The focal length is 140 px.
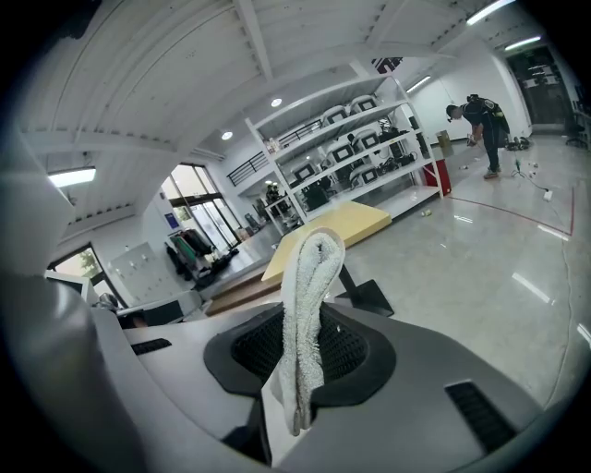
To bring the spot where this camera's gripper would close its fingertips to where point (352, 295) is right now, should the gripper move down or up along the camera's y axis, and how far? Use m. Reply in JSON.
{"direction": "down", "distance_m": 0.377}

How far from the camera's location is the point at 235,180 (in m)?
7.57

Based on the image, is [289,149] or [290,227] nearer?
[289,149]

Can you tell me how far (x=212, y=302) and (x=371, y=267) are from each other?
2.85 metres

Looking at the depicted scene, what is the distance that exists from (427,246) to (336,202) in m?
1.05

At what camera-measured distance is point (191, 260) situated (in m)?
2.76

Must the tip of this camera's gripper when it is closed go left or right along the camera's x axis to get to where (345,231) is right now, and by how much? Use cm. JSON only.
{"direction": "right", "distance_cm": 18.7}

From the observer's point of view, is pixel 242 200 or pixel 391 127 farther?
pixel 242 200

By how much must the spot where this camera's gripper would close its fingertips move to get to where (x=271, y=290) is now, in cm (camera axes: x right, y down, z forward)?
(-41.4, 70.4, 172.7)

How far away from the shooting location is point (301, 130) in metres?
6.73

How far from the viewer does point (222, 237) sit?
17.285 feet

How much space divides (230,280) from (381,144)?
3.33 meters

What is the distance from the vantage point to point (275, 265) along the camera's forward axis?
666 millimetres

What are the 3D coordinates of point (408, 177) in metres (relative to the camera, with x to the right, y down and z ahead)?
(1.824, -0.997, 1.969)

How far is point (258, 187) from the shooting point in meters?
7.95

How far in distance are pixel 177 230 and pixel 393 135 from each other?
5054 millimetres

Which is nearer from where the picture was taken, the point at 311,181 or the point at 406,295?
the point at 406,295

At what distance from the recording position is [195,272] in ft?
9.44

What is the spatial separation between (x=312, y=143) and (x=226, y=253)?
14.123ft

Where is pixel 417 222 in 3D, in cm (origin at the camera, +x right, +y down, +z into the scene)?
(140.8, -16.5, 142.4)

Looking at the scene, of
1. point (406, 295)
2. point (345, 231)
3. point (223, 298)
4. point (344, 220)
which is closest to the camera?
point (345, 231)

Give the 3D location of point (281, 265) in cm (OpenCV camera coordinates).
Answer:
(-9.7, 13.7, 62.6)

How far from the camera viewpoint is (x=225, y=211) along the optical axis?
628.4 cm

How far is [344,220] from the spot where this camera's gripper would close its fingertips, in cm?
63.6

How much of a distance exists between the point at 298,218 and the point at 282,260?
2629 millimetres

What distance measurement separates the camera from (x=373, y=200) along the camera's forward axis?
7.587ft

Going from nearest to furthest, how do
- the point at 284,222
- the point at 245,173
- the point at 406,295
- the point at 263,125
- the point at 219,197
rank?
the point at 406,295 → the point at 263,125 → the point at 284,222 → the point at 219,197 → the point at 245,173
